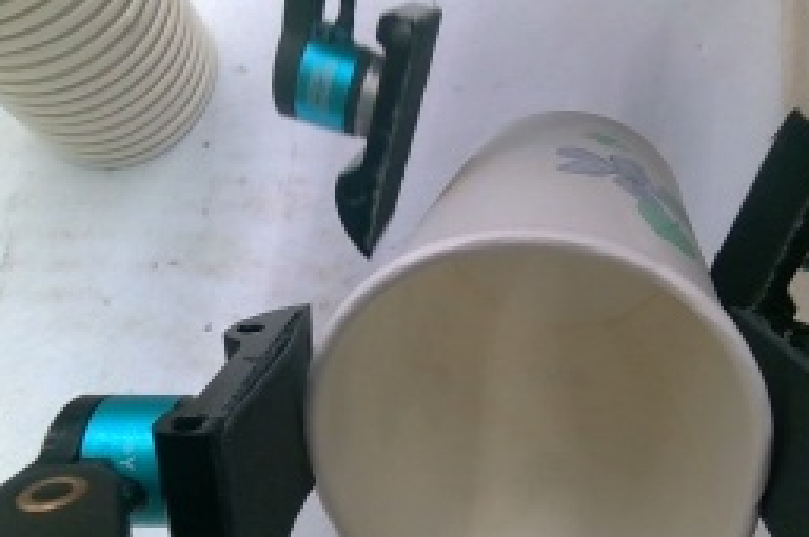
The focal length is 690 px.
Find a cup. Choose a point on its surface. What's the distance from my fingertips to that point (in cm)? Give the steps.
Where the fingertips would meet: at (517, 392), depth ≈ 11.4 cm
Cup: at (538, 409), depth ≈ 13.6 cm
Forward = object depth - fingertip depth = 13.6 - 11.4 = 2.2 cm
Right of the fingertips ≈ 0.6 cm
Down from the fingertips ≈ 0.5 cm
Distance = sqrt(forward^2 + right^2 + down^2) = sqrt(2.2^2 + 0.6^2 + 0.5^2) = 2.3 cm
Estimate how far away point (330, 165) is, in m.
0.239
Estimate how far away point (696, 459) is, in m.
0.097
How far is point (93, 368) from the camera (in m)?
0.226
